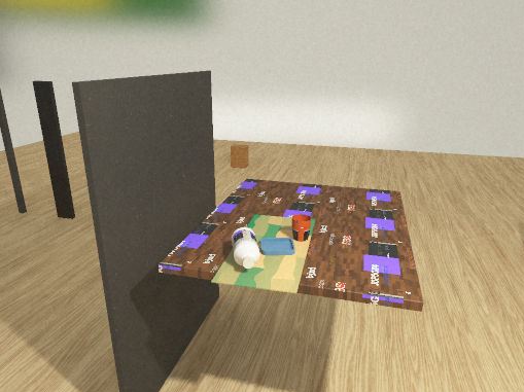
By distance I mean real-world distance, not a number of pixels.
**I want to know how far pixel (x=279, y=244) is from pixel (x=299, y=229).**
approximately 0.074 metres

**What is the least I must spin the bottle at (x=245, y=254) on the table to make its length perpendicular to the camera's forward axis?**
approximately 83 deg

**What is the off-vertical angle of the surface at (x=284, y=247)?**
approximately 86 deg

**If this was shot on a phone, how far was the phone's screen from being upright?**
approximately 20 deg

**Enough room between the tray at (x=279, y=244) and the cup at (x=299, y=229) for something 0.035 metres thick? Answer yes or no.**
no

